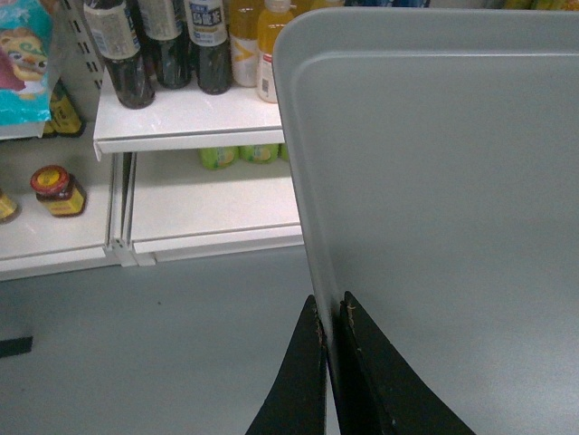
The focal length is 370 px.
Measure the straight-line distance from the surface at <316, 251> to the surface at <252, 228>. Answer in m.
It's about 0.787m.
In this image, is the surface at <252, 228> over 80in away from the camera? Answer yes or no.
No.
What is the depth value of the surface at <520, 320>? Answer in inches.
It's roughly 4.2in from the lens.
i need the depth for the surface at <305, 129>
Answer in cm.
The camera is 13.9cm from the surface at <305, 129>.
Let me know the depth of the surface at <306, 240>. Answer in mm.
Maybe 101mm.
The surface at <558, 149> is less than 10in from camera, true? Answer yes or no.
Yes.
